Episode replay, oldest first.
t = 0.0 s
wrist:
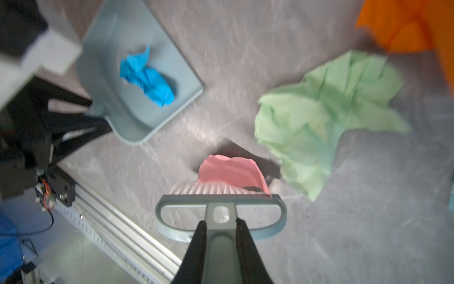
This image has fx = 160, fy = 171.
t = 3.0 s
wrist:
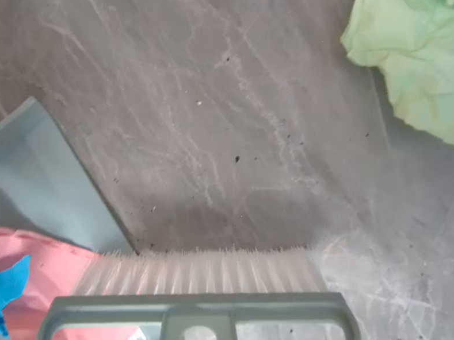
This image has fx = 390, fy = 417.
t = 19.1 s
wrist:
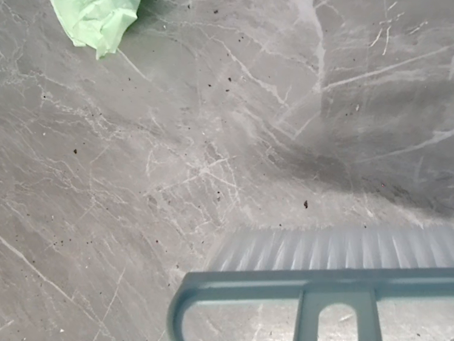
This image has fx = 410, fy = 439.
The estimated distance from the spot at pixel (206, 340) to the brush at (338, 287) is 6.0 inches.
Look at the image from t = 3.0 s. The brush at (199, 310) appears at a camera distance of 4.5 inches.
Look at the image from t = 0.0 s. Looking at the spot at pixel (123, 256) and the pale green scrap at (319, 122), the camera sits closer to the pale green scrap at (319, 122).
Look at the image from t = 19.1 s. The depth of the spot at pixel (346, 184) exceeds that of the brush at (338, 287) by 3.2 inches.
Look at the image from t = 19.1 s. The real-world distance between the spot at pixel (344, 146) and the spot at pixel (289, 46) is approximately 2.3 inches.
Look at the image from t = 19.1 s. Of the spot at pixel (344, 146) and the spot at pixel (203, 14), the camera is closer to the spot at pixel (344, 146).
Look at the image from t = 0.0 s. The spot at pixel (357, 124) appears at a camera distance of 4.8 inches.
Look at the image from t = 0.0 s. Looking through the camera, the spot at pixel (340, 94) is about 4.4 inches away.
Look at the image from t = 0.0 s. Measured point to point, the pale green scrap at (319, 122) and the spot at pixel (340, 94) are 1.2 inches apart.
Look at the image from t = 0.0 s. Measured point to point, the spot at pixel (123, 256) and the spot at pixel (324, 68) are 16.9 inches apart.
